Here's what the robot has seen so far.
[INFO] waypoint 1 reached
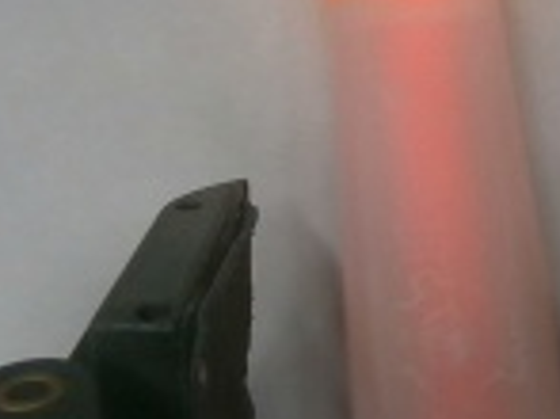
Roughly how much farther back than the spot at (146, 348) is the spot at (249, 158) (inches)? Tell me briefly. Approximately 2.3 inches.
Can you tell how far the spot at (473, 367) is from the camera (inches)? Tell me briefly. That's 3.8 inches.
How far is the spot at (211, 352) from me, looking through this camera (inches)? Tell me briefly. Estimated at 3.0 inches.
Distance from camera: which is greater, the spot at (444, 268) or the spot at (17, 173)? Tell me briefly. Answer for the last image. It's the spot at (17, 173).
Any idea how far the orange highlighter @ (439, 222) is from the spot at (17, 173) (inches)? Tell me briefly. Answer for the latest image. About 2.6 inches, straight-line.
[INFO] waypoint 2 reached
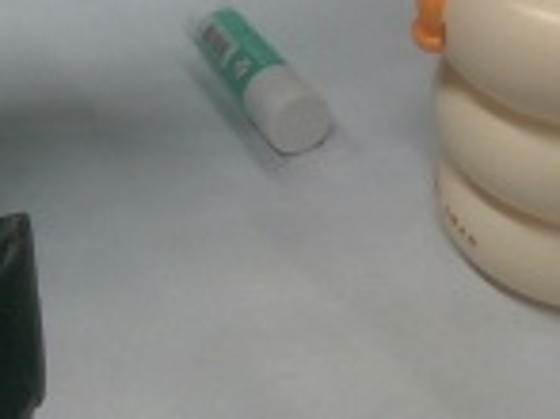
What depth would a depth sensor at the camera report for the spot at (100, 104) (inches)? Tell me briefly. Depth: 14.3 inches.
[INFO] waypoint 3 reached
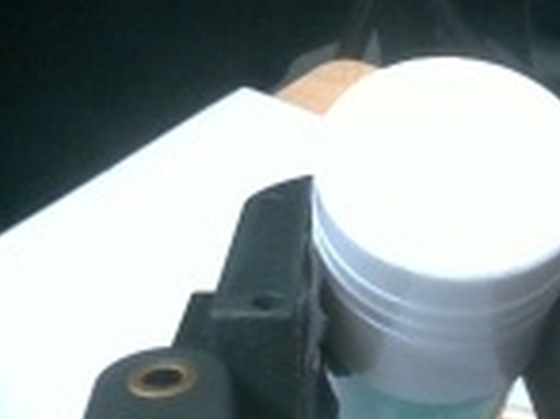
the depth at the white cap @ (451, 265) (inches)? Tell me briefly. Its depth is about 2.9 inches.
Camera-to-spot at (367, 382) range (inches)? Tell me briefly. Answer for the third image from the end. The spot at (367, 382) sits about 4.0 inches away.
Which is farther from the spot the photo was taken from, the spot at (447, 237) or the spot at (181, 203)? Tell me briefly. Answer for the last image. Farther: the spot at (181, 203)
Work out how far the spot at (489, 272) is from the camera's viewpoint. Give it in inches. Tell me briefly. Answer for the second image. Around 9.5 inches.
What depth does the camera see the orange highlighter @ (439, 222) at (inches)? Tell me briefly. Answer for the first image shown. Estimated at 4.1 inches.
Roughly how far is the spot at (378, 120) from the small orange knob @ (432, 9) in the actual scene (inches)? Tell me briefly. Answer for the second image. roughly 4.7 inches
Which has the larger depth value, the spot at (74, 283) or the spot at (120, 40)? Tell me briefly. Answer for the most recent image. It's the spot at (120, 40).
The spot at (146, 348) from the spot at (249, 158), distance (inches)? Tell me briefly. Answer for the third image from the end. The distance is about 2.4 inches.
